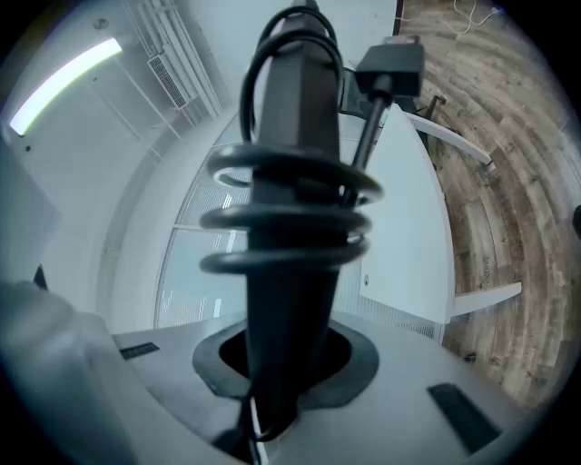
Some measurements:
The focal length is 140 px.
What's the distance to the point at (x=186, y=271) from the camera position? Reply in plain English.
The point at (x=186, y=271) sits about 904 mm away.

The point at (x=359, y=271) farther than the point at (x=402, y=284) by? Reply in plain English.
Roughly 417 mm.

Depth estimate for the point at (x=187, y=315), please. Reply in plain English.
789 mm, roughly.

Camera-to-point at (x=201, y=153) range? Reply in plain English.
That's 1321 mm.

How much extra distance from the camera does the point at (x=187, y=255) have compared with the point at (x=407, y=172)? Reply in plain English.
589 mm farther.

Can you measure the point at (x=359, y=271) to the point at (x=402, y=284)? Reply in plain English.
Roughly 427 mm.

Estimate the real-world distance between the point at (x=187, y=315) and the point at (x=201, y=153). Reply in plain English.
Looks like 1680 mm.

